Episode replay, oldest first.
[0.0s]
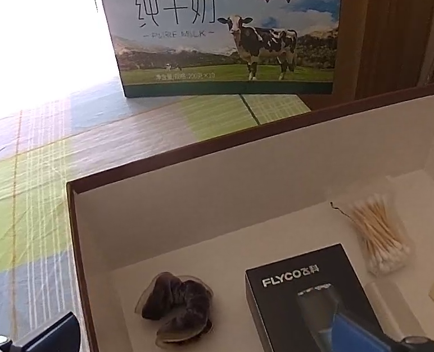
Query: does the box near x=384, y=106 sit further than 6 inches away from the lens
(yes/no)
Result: yes
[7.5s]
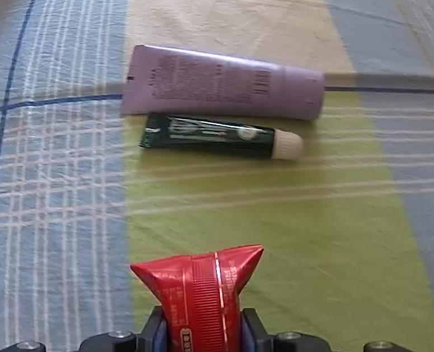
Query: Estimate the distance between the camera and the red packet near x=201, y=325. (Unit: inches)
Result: approx. 5.2 inches
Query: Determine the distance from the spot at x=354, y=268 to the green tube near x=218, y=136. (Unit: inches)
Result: approx. 3.8 inches
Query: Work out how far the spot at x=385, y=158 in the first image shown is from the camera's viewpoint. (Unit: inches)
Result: approx. 15.2 inches
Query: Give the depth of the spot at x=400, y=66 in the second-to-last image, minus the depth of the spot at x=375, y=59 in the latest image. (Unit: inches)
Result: 22.5 inches
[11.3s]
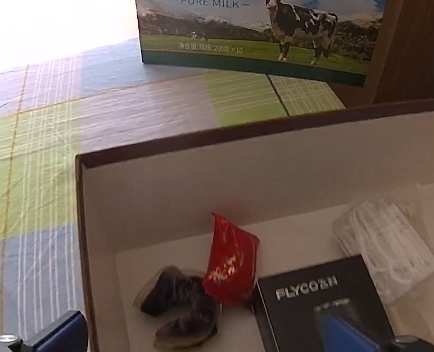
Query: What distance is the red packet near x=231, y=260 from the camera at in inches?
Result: approx. 11.5 inches
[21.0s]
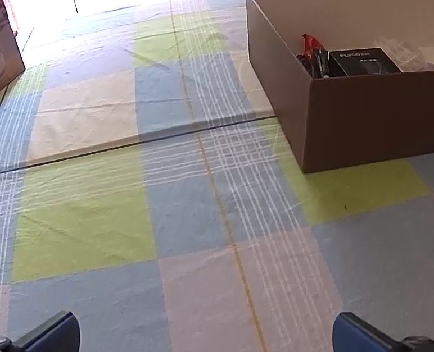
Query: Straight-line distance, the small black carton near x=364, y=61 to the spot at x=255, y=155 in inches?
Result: approx. 8.0 inches
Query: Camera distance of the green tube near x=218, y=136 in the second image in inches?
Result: approx. 8.5 inches
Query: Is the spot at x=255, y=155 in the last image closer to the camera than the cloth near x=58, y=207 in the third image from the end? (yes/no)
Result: no
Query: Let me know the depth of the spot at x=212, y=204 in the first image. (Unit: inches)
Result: approx. 13.7 inches
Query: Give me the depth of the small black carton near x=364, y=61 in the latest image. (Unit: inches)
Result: approx. 20.4 inches
